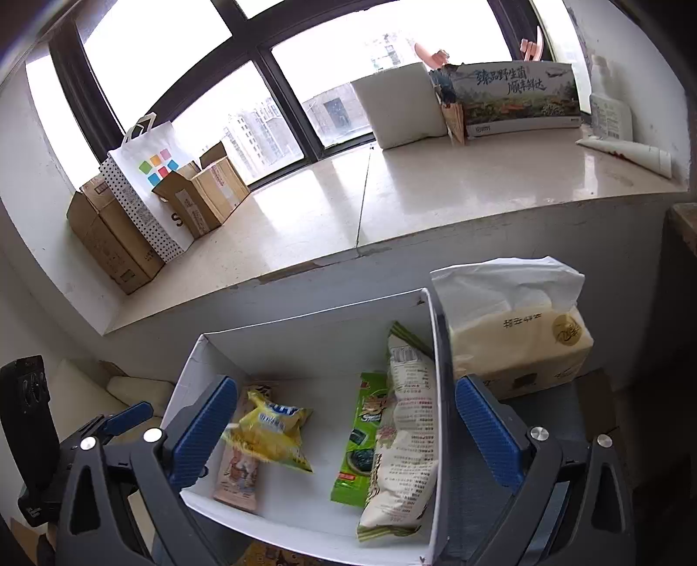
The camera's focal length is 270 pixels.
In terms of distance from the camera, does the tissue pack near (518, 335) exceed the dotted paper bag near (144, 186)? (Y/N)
N
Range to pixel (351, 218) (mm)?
342 millimeters
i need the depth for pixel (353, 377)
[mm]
312 millimeters
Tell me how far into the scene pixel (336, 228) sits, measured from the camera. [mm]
340 millimeters
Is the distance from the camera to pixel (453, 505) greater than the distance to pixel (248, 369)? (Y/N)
N
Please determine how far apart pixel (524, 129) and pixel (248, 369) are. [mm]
667 millimeters
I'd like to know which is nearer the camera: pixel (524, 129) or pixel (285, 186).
pixel (524, 129)
